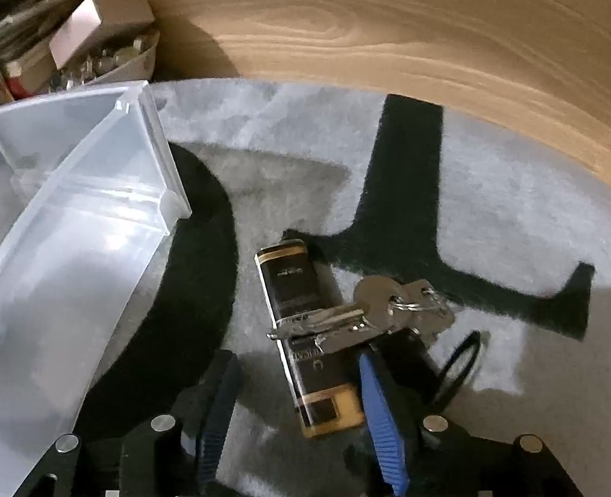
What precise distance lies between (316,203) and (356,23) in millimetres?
163

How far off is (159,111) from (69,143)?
0.094 meters

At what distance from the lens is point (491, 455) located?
0.060 m

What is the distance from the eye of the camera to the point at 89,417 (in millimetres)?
104

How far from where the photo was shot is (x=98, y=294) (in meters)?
0.137

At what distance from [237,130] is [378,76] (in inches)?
5.18

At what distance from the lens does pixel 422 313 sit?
0.126m

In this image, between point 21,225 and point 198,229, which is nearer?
point 21,225

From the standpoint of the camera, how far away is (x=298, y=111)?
0.206m

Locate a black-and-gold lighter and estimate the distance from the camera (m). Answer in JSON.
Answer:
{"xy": [305, 343], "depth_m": 0.114}

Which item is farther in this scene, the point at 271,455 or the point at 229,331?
the point at 229,331

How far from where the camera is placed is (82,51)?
0.648ft

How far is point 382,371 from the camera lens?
0.095 metres

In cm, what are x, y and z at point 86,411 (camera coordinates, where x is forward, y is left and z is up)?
(10.5, 9.4, -6.7)

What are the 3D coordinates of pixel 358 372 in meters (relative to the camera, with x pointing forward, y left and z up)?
(0.109, -0.019, -0.043)

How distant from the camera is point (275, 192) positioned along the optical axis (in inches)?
6.70

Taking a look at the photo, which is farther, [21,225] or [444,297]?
[444,297]
